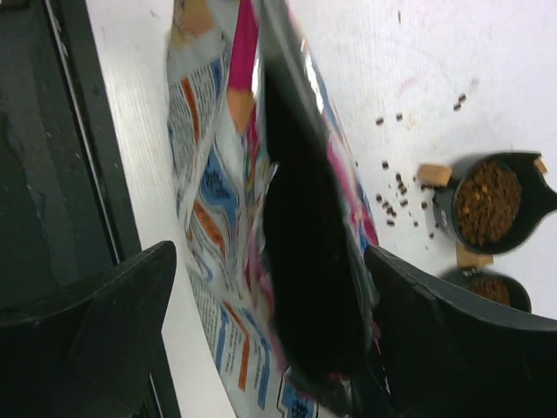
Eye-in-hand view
estimated depth of pixel (34, 247) - 38 centimetres
estimated depth of pixel (372, 98) - 42 centimetres
estimated depth of pixel (436, 339) - 8 centimetres
estimated depth of pixel (246, 97) - 12 centimetres
estimated depth of pixel (487, 293) - 45 centimetres
estimated depth of pixel (441, 267) - 47 centimetres
distance from camera to pixel (459, 366) - 7 centimetres
d(pixel (436, 339), pixel (246, 97)) - 9 centimetres
